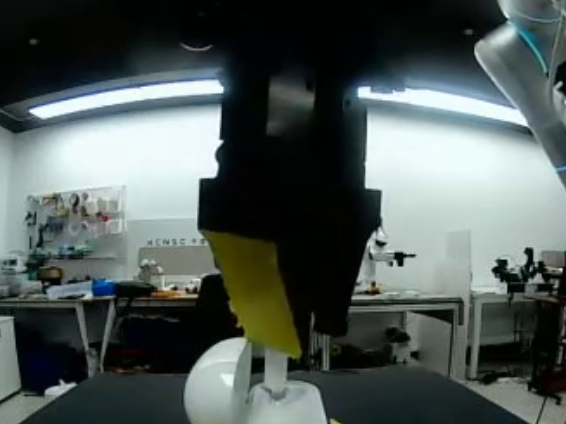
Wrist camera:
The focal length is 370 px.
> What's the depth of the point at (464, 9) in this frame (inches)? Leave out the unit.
108.9
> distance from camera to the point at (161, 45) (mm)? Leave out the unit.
2985
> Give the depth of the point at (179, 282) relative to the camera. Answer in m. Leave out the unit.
2.983
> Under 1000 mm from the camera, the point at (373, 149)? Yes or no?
No
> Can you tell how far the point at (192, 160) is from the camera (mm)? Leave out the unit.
3240
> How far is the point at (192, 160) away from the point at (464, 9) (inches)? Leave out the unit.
115.1
